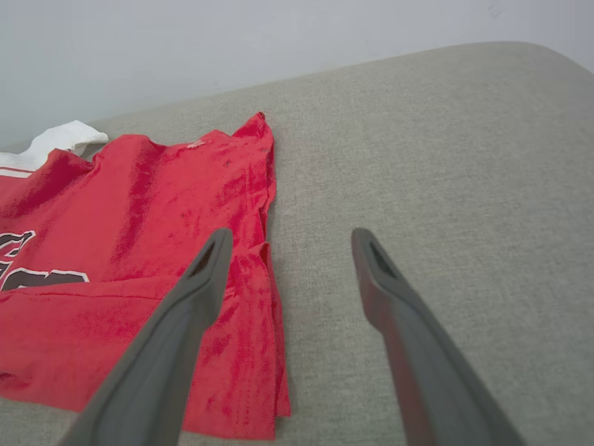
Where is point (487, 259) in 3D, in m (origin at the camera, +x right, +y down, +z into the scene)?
(0.112, 0.022, 0.178)

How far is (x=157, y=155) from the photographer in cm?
28.5

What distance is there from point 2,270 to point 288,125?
0.911 feet

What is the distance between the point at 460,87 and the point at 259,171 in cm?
21.9

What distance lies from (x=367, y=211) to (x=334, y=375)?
0.352 ft

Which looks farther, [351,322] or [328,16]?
[328,16]

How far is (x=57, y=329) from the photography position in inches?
7.31

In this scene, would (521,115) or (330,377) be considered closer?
(330,377)

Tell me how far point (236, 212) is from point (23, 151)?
16.01 inches

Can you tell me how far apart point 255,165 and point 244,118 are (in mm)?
109

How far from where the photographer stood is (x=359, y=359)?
0.158 metres

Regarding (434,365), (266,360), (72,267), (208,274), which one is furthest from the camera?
(72,267)

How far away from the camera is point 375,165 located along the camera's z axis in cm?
23.9

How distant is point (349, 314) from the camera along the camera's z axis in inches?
6.74

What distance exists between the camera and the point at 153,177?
0.881 feet

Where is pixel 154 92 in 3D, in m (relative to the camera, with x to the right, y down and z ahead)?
(-0.268, -0.245, 0.551)

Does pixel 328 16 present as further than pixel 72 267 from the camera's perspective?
Yes

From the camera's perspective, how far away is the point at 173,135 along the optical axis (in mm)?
329

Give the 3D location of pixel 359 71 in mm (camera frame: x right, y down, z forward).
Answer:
(76, -184, 364)

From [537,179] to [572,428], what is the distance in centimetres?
15.3

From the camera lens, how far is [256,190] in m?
0.234

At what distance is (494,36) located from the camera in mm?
498

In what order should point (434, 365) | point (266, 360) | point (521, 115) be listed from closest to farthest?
1. point (434, 365)
2. point (266, 360)
3. point (521, 115)
